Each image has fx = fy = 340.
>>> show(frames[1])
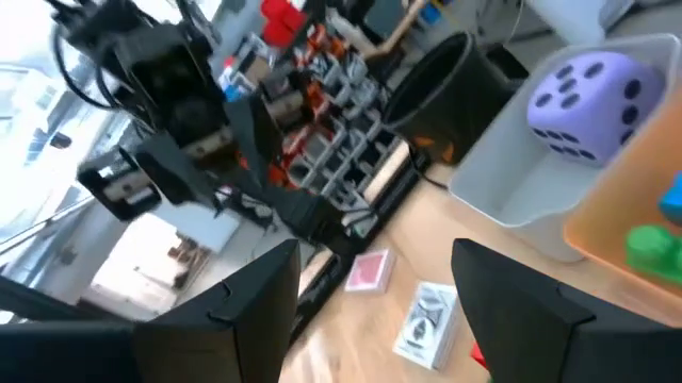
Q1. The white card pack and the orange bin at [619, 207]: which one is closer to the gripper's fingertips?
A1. orange bin

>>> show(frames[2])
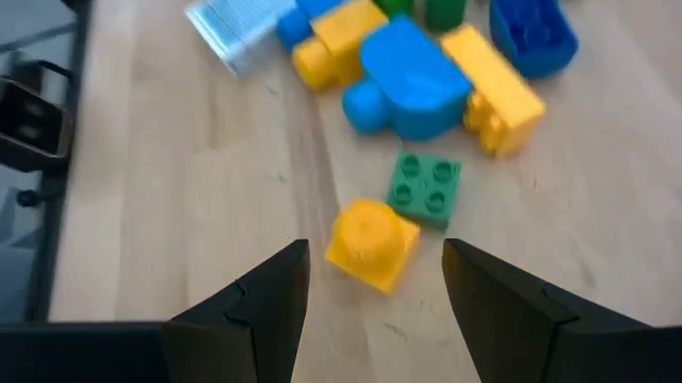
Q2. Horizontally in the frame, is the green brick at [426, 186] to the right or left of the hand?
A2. right

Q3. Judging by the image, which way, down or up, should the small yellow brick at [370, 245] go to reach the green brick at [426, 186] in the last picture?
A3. up

